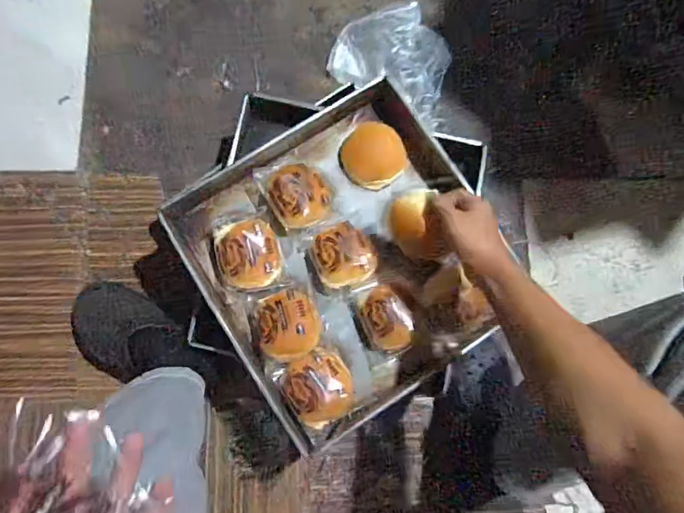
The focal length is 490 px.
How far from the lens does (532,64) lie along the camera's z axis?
36.63 inches

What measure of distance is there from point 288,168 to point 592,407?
1.677ft

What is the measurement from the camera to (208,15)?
0.98m

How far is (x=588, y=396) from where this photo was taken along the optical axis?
0.47m

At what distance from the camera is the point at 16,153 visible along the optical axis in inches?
45.10

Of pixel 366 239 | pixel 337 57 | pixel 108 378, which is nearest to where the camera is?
pixel 366 239

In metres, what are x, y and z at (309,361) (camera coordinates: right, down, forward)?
(-0.047, 0.148, 0.700)

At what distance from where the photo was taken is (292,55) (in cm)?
97.5

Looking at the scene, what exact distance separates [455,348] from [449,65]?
0.55 m

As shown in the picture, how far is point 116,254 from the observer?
0.90m

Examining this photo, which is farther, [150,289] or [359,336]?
[150,289]

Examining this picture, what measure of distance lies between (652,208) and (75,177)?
107.0cm

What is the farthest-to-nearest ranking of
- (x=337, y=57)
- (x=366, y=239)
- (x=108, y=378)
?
1. (x=337, y=57)
2. (x=108, y=378)
3. (x=366, y=239)

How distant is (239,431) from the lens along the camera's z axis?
0.88 metres

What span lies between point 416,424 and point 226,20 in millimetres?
850

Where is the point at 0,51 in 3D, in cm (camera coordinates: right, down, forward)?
(-72.4, -43.5, 104.8)

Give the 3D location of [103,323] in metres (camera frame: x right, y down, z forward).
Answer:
(-0.422, 0.119, 0.877)

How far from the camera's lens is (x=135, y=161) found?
931 millimetres

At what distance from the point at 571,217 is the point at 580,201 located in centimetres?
3.3

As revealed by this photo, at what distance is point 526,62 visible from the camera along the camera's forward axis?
3.063 ft

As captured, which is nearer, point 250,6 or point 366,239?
point 366,239

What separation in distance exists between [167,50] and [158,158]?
0.689ft

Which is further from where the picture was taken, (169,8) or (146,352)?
(169,8)
